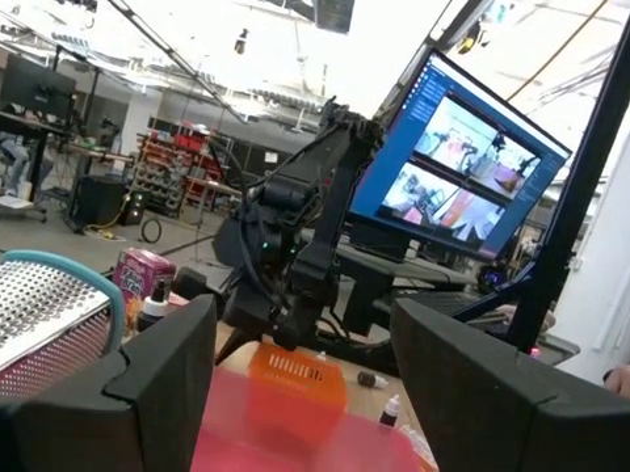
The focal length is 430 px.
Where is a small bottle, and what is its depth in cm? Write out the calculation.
Position in the image: (155, 306)
Edges: (138, 329), (166, 292)
Size in pixels = √((166 - 138)² + (329 - 292)²) = 46 px
Real size ≈ 5.4 cm
Distance = focal length × real size / size in pixels = 430 × 5.4 / 46 = 50.5 cm
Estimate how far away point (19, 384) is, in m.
0.321
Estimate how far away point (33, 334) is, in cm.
32.8
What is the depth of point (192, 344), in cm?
8.3
